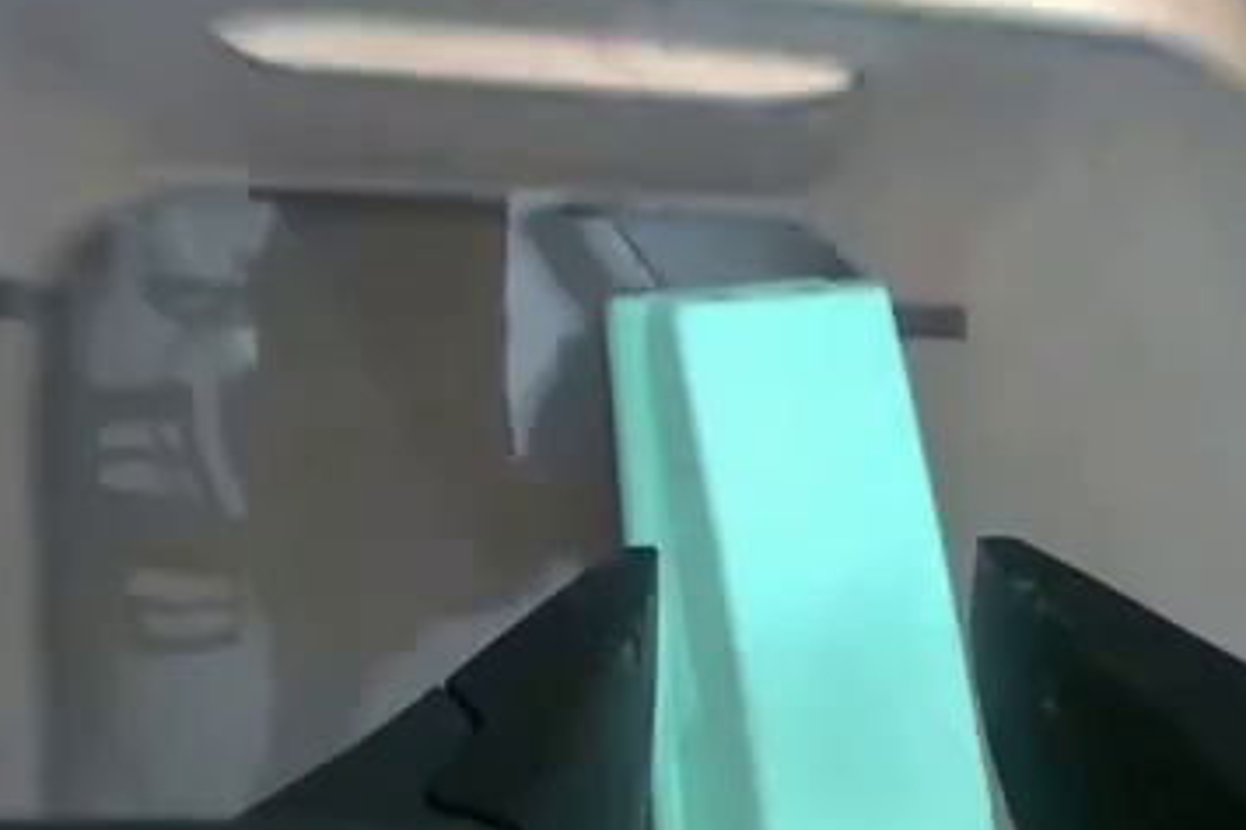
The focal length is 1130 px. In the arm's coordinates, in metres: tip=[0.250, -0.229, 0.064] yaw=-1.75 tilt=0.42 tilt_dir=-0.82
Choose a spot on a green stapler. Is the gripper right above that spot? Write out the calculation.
Green stapler: pixel (782, 597)
Spot straight below the gripper: (812, 583)
Error right in the image ≈ -0.005 m
Error up in the image ≈ -0.001 m
Image right, in the arm's axes = (cos(yaw), sin(yaw)) = (cos(-1.75), sin(-1.75)) = (-0.178, -0.984)
Image up, in the arm's axes = (-sin(yaw), cos(yaw)) = (0.984, -0.178)
Move = error right × image right + error up × image up = -0.005 × (-0.178, -0.984) + (-0.001) × (0.984, -0.178) = (0.000, 0.005) m
New position = tip + move = (0.250, -0.229) + (0.000, 0.005) = (0.250, -0.224) m
Length of the move = √(0.000² + 0.005²) = 0.005 m
Lined up (within 0.02 m)? 0.005 < 0.02, so yes
